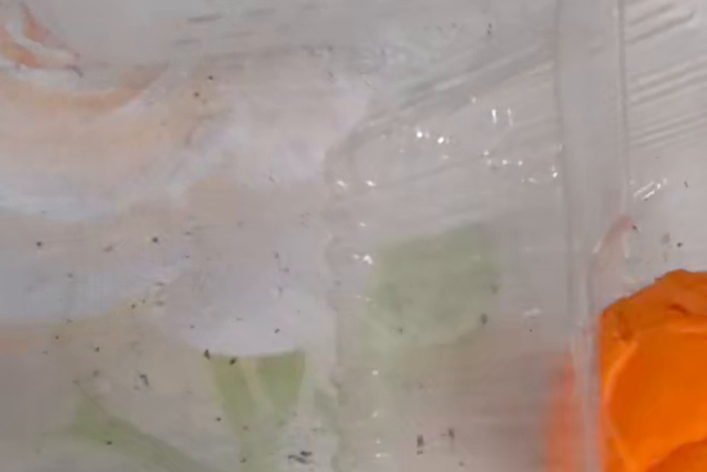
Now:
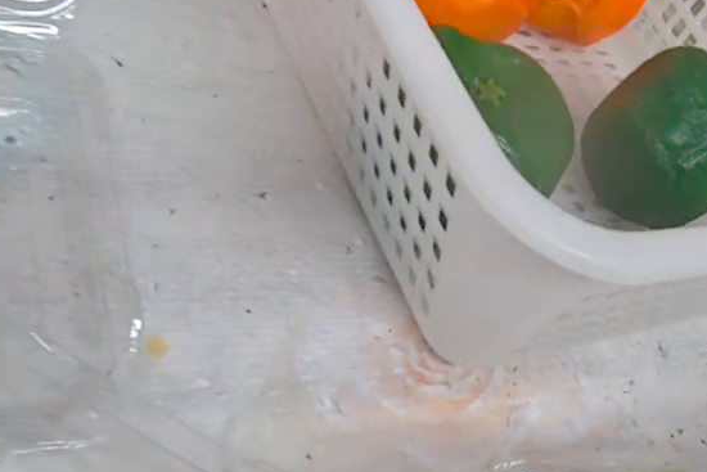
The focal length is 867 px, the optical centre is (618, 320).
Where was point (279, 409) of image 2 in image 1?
out of view
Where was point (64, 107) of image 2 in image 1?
out of view
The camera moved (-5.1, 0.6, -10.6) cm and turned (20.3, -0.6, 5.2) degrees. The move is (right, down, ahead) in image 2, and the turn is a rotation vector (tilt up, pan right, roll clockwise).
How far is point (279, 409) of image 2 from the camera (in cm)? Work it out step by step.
Same point in image 1: out of view, so can't triangulate
Depth by eye ~ 24.6 cm
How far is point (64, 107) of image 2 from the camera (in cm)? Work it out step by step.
Same point in image 1: out of view, so can't triangulate
Depth by eye ~ 26.6 cm
